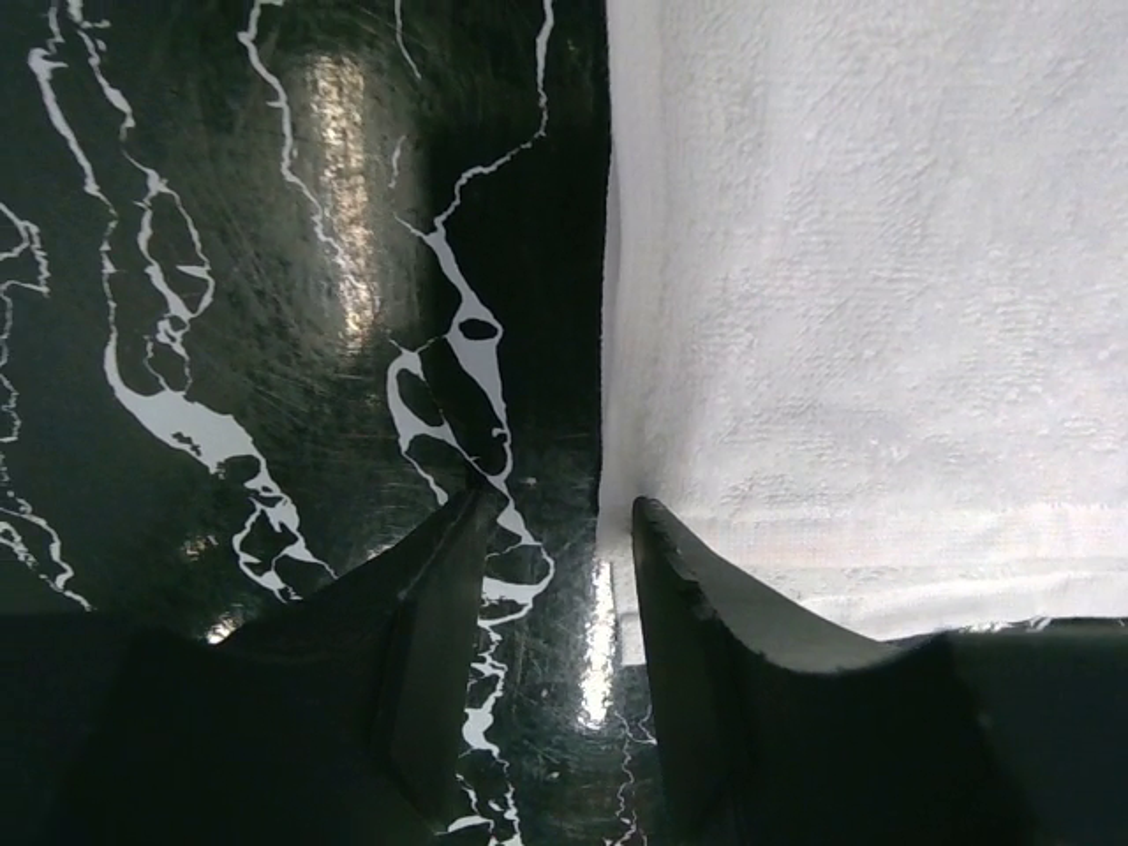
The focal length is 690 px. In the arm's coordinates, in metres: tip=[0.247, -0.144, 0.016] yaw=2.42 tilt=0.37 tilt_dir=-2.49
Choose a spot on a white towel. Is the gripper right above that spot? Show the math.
White towel: pixel (846, 265)
Spot straight below the gripper: (555, 497)
Error right in the image ≈ 0.055 m
Error up in the image ≈ 0.054 m
Image right, in the arm's axes = (cos(yaw), sin(yaw)) = (cos(2.42), sin(2.42)) = (-0.751, 0.661)
Image up, in the arm's axes = (-sin(yaw), cos(yaw)) = (-0.661, -0.751)
Move = error right * image right + error up * image up = 0.055 * (-0.751, 0.661) + 0.054 * (-0.661, -0.751) = (-0.077, -0.004) m
Goal = tip + move = (0.247, -0.144) + (-0.077, -0.004) = (0.170, -0.148) m
Distance to move = sqrt((-0.077)^2 + (-0.004)^2) = 0.077 m
Lined up (within 0.02 m)? 0.077 >= 0.02, so no
